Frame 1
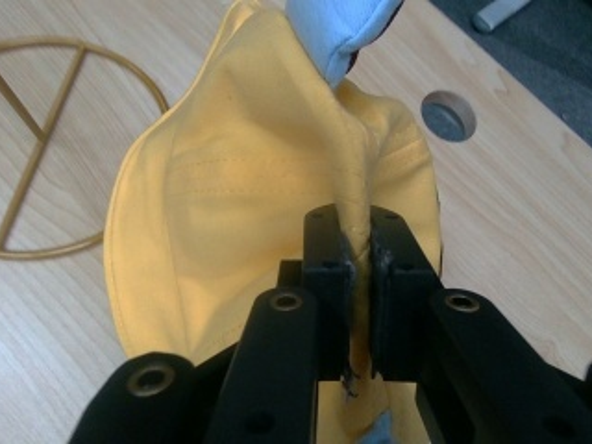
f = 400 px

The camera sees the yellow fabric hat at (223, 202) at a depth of 158 millimetres.
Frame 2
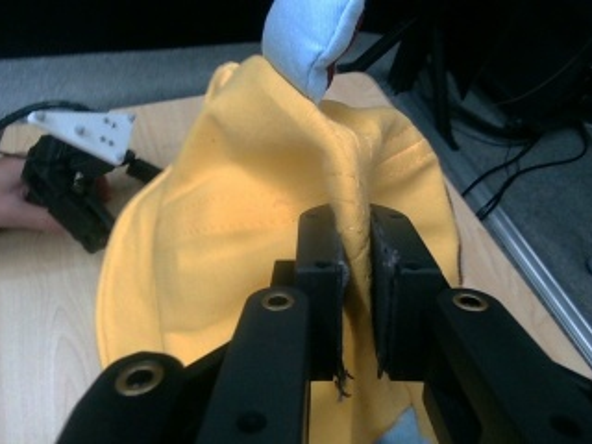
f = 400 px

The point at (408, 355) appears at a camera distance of 79 millimetres.
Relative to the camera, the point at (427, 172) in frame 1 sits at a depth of 157 millimetres.
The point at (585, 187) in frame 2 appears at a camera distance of 1456 millimetres.
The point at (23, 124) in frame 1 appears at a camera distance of 269 millimetres.
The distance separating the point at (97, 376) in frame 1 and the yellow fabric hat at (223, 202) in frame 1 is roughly 145 millimetres.
